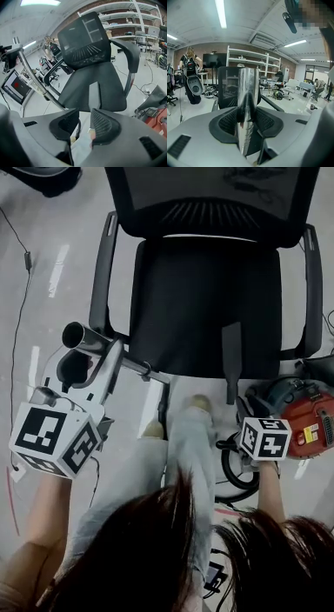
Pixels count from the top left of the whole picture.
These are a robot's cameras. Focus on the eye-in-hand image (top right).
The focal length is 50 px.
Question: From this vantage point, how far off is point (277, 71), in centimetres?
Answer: approximately 387.8 centimetres

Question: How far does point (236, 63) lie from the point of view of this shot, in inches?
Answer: approximately 106.4 inches

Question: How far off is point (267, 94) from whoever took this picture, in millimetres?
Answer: approximately 2346 millimetres

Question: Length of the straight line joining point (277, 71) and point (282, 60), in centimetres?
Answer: approximately 129.9 centimetres

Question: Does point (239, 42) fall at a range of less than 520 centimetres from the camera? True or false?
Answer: true

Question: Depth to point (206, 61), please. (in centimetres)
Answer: approximately 179.4 centimetres

